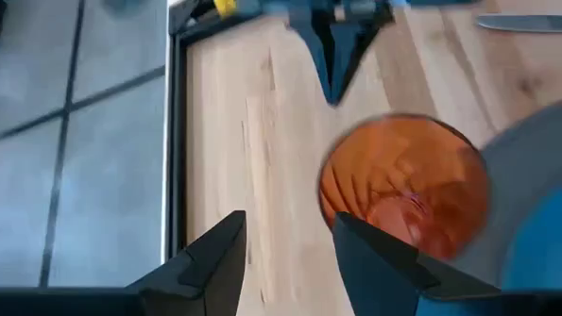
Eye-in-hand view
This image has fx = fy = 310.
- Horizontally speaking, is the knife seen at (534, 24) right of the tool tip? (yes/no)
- yes
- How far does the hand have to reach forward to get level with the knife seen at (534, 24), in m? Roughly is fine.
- approx. 0.24 meters
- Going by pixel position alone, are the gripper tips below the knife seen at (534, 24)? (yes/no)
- yes
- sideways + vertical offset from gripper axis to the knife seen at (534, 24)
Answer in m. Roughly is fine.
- right: 0.26 meters and up: 0.09 meters
